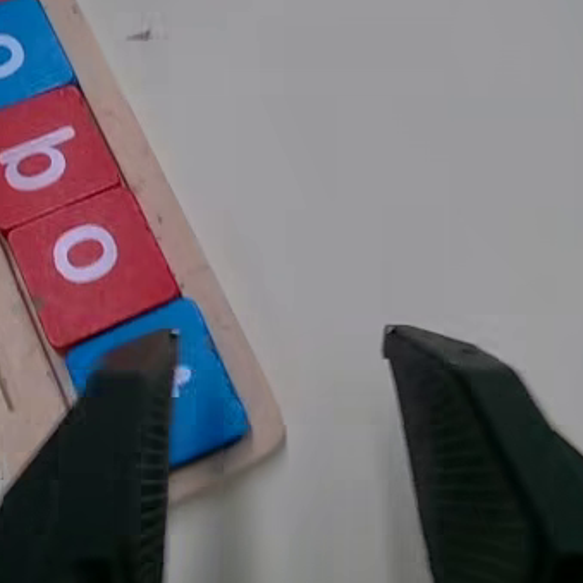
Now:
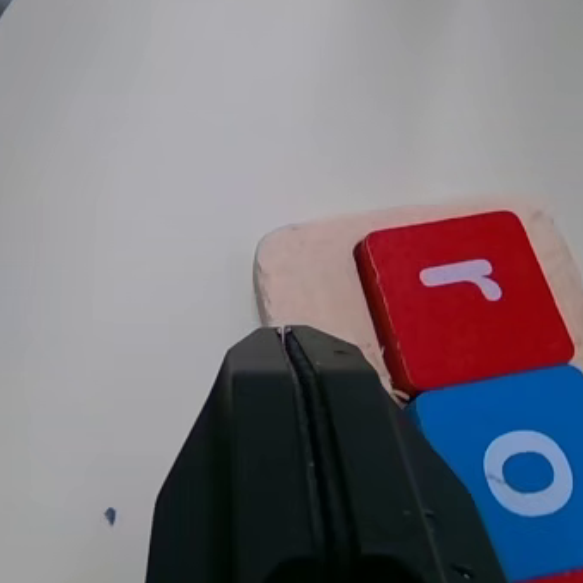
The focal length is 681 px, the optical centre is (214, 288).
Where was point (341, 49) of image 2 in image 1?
out of view
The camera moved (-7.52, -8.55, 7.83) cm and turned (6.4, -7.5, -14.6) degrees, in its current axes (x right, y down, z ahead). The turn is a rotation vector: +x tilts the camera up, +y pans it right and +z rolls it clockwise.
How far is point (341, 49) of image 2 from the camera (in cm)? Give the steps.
Same point in image 1: out of view, so can't triangulate
Estimated depth ≈ 17.7 cm
